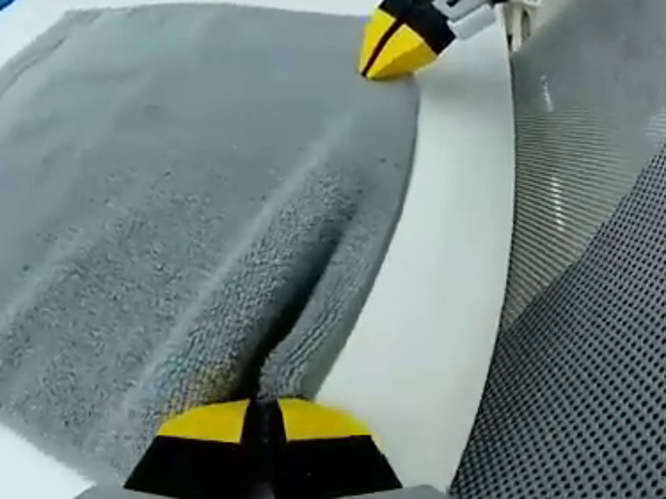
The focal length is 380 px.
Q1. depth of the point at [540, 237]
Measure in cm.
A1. It's about 18.6 centimetres away.

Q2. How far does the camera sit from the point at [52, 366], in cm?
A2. The depth is 10.9 centimetres.

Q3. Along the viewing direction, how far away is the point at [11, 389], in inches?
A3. Around 3.9 inches.

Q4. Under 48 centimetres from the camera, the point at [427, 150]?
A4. yes

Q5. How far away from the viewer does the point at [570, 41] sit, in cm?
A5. I'd say 24.7 centimetres.

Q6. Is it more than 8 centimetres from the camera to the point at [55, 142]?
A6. yes

